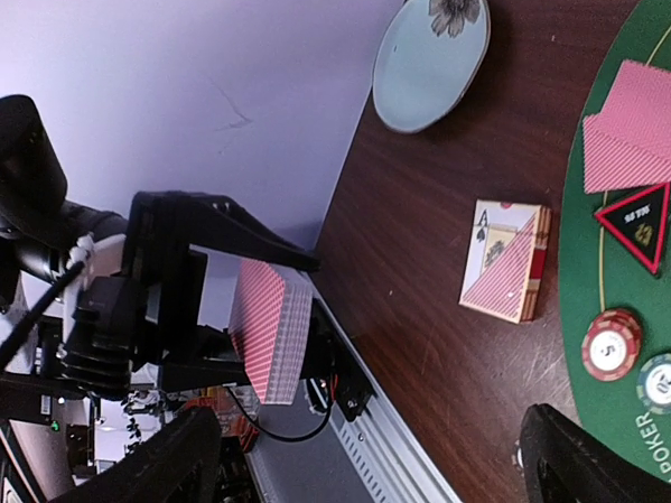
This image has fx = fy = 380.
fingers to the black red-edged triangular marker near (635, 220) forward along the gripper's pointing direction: 5 inches
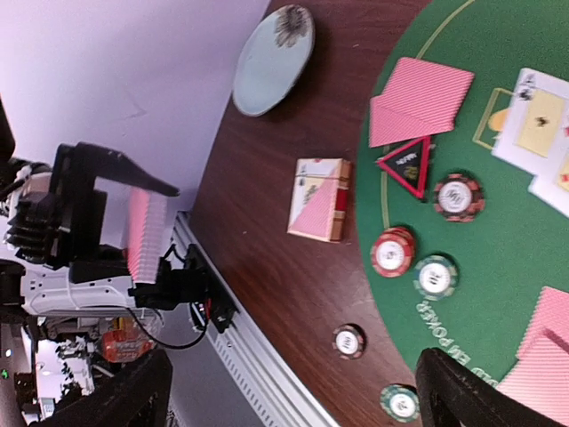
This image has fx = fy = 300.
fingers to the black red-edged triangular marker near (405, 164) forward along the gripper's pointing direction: 8 inches
